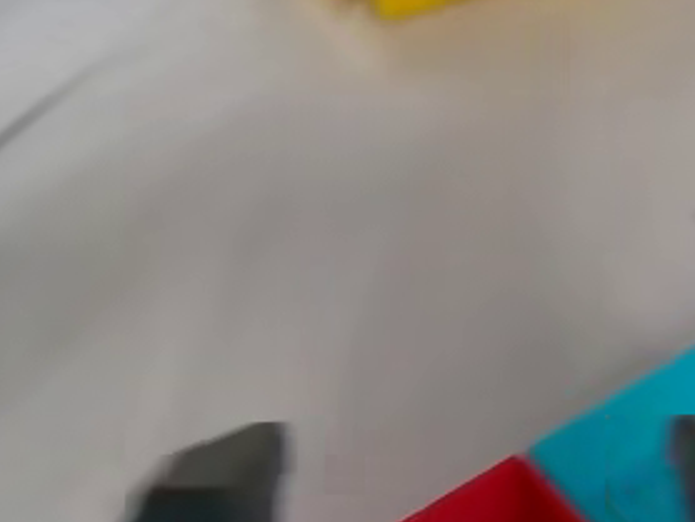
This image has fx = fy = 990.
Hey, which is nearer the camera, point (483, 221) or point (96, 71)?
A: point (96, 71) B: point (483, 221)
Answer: B: point (483, 221)
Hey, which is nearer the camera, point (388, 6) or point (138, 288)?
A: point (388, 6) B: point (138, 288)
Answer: B: point (138, 288)
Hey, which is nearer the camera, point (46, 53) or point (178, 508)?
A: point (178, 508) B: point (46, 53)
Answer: A: point (178, 508)
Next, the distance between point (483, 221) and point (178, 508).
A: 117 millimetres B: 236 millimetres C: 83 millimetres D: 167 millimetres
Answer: B: 236 millimetres
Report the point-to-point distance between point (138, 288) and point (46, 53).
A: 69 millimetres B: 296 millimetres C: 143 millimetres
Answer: C: 143 millimetres
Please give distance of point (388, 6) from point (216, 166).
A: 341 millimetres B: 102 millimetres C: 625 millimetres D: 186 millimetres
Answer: B: 102 millimetres
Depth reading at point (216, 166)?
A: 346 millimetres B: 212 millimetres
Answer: A: 346 millimetres
